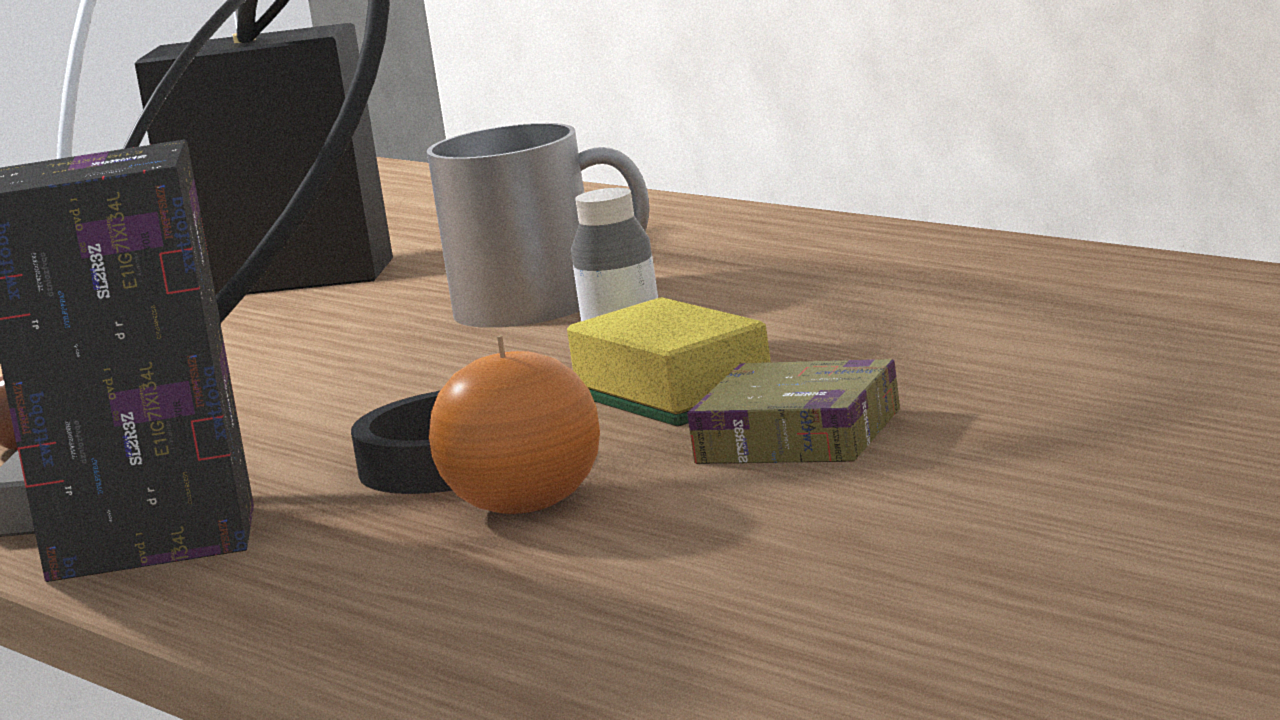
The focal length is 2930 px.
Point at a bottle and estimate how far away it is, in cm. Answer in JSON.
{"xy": [611, 254], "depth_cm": 155.9}
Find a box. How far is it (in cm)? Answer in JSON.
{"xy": [794, 412], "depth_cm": 136.3}
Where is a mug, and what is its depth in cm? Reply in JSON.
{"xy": [516, 219], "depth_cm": 166.9}
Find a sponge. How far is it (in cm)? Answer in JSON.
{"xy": [662, 355], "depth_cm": 144.4}
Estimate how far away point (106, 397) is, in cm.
133.3
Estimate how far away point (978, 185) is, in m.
1.892
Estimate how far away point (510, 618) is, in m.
1.223
